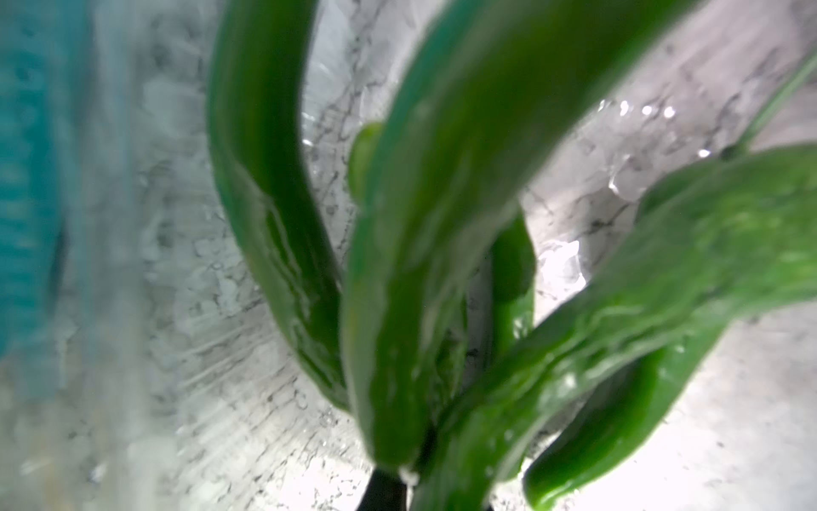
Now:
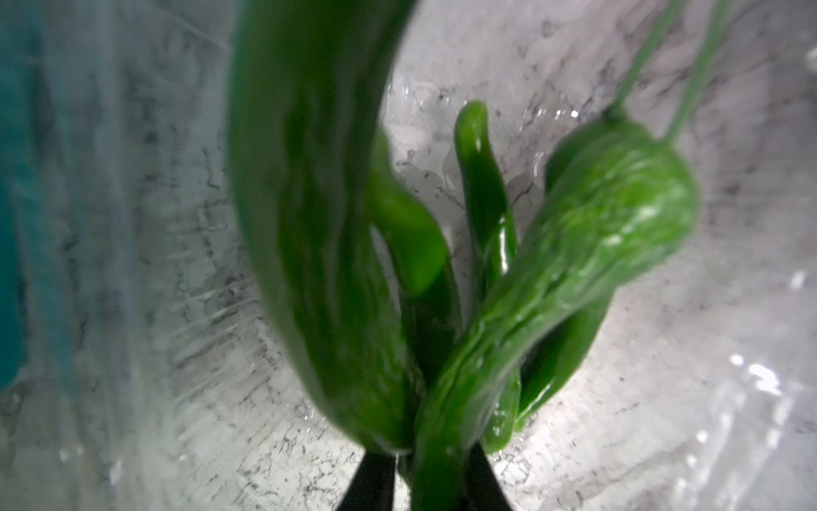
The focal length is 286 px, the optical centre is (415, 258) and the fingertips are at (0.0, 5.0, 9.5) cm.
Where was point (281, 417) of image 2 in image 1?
[303, 424]
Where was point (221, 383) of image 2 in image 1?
[243, 377]
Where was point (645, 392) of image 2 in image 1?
[749, 464]
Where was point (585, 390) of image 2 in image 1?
[669, 450]
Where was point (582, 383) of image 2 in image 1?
[667, 442]
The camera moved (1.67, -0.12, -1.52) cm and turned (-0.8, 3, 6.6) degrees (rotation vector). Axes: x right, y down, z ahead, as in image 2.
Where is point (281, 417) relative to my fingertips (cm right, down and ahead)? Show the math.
Same point in image 1: (303, 424)
Lens distortion: small
Corrected for the turn = (303, 424) rotated by (0.8, -3, -6.6) degrees = (306, 435)
Shift in x = 306 − 281 = 25 px
Pixels from centre = 306 − 415 = -109 px
Depth = (focal length × move right − pixels from centre × move ahead) ÷ shift = (286 × 1.67 − (-109) × (-1.52)) ÷ 25 = (477.62 − 165.68) ÷ 25 = 311.94 ÷ 25 = 12.5 cm
Right of the camera ≈ -5.9 cm
Down from the camera ≈ 6.5 cm
From the fingertips = (right, down, depth) − fingertips = (-5.9, 6.5, 12.5) − (0.0, 5.0, 9.5) = (-5.9, 1.5, 3.0) cm
Is that point where the fingertips would close? no
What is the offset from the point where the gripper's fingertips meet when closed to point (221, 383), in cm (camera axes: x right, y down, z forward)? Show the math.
Same point in image 1: (243, 377)
Lens distortion: small
Corrected for the turn = (243, 377) rotated by (0.8, -3, -6.6) degrees = (238, 396)
Shift in x = 238 − 221 = 17 px
Pixels from centre = 238 − 415 = -177 px
Depth = (focal length × move right − pixels from centre × move ahead) ÷ shift = (286 × 1.67 − (-177) × (-1.52)) ÷ 17 = (477.62 − 269.04) ÷ 17 = 208.58 ÷ 17 = 12.3 cm
Right of the camera ≈ -8.4 cm
Down from the camera ≈ 5.0 cm
From the fingertips = (right, down, depth) − fingertips = (-8.4, 5.0, 12.3) − (0.0, 5.0, 9.5) = (-8.4, 0.0, 2.8) cm
Is that point where the fingertips would close? no
